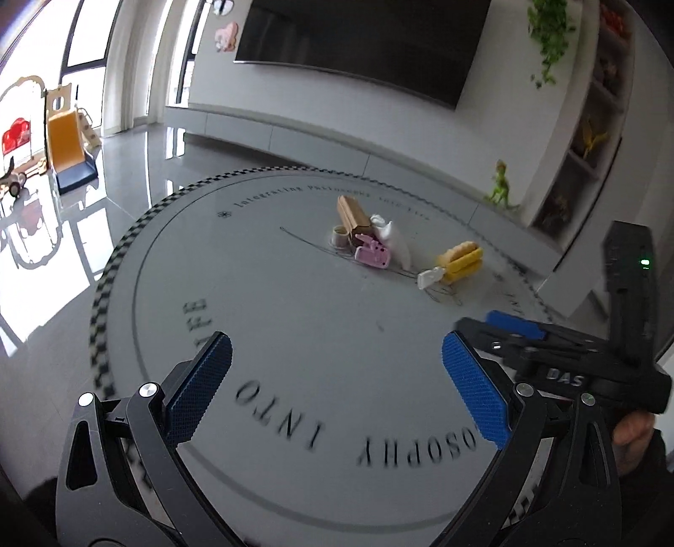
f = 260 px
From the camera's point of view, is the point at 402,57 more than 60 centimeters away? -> yes
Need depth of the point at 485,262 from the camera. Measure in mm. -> 499 millimeters, roughly.
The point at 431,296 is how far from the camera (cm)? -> The depth is 35.4 centimeters.
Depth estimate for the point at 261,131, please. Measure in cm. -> Roughly 145.2 centimeters from the viewpoint.
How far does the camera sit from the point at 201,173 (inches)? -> 57.7 inches.
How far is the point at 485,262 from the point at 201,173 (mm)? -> Around 1677 millimeters, point to point.
